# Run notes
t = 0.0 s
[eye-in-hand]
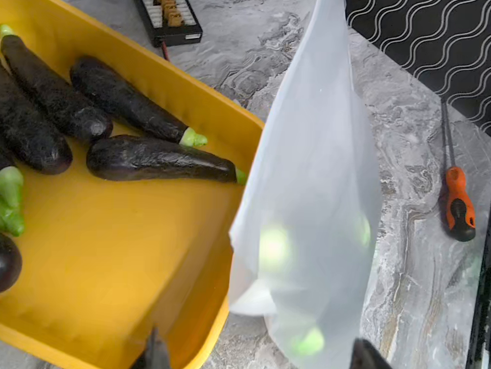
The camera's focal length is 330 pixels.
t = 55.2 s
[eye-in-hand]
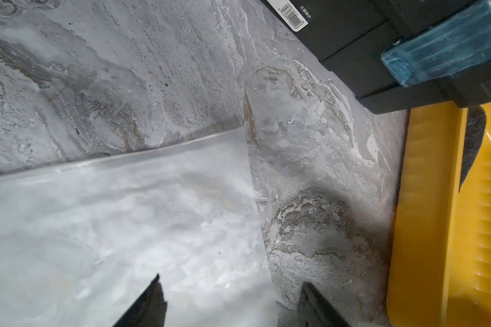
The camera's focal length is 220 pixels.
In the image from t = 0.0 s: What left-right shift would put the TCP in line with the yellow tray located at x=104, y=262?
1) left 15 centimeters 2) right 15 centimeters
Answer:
1) left 15 centimeters
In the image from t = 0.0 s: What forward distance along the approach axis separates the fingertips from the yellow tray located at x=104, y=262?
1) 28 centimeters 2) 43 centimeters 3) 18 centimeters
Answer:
3) 18 centimeters
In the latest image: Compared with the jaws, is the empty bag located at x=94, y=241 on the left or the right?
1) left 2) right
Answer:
1) left
